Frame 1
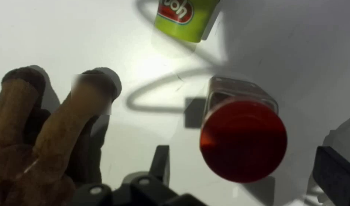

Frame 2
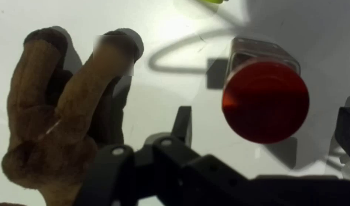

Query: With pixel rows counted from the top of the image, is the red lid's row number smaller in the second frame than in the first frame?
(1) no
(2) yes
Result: 2
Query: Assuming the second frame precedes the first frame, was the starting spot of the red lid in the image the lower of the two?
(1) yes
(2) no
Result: 2
